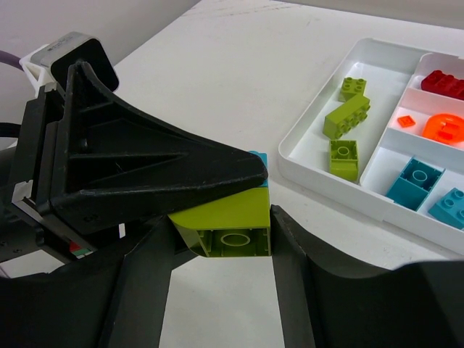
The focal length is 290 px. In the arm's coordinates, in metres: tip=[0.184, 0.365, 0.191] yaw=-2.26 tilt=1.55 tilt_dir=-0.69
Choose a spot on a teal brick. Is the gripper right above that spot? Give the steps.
Teal brick: pixel (261, 156)
Going straight down, the gripper lands at: (223, 213)
Error right in the image ≈ 0.022 m
Error up in the image ≈ 0.012 m
Image right, in the arm's axes = (cos(yaw), sin(yaw)) = (cos(-2.26), sin(-2.26)) = (-0.636, -0.772)
Image up, in the arm's axes = (-sin(yaw), cos(yaw)) = (0.772, -0.636)
Move = error right * image right + error up * image up = 0.022 * (-0.636, -0.772) + 0.012 * (0.772, -0.636) = (-0.005, -0.025) m
Target = tip + move = (0.184, 0.365) + (-0.005, -0.025) = (0.179, 0.340) m
Distance to move = sqrt((-0.005)^2 + (-0.025)^2) = 0.025 m
Lined up (within 0.02 m)? 0.025 >= 0.02, so no
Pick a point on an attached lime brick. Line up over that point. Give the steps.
Attached lime brick: pixel (233, 225)
Going straight down, the gripper lands at: (223, 213)
Error right in the image ≈ 0.009 m
Error up in the image ≈ -0.021 m
Image right, in the arm's axes = (cos(yaw), sin(yaw)) = (cos(-2.26), sin(-2.26)) = (-0.636, -0.772)
Image up, in the arm's axes = (-sin(yaw), cos(yaw)) = (0.772, -0.636)
Move = error right * image right + error up * image up = 0.009 * (-0.636, -0.772) + (-0.021) * (0.772, -0.636) = (-0.022, 0.006) m
Target = tip + move = (0.184, 0.365) + (-0.022, 0.006) = (0.162, 0.371) m
Distance to move = sqrt((-0.022)^2 + 0.006^2) = 0.023 m
Lined up already (within 0.02 m)? 0.023 >= 0.02, so no
